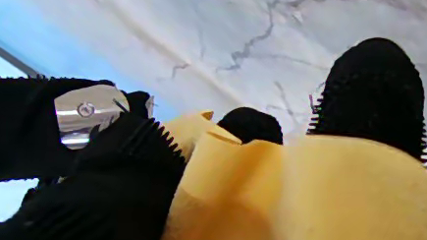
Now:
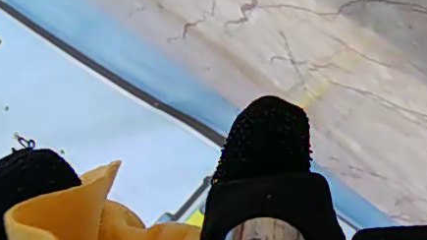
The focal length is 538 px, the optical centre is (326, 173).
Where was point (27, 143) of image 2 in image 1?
hidden
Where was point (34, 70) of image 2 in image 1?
hidden
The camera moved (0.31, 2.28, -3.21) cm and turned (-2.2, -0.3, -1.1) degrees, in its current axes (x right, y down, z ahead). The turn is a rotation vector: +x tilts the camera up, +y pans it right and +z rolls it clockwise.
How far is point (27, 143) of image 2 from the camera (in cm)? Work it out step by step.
Same point in image 1: hidden, so can't triangulate
Estimated depth: about 65.6 cm
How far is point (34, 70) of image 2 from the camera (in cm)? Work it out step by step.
Same point in image 1: hidden, so can't triangulate
Estimated depth: about 71.3 cm
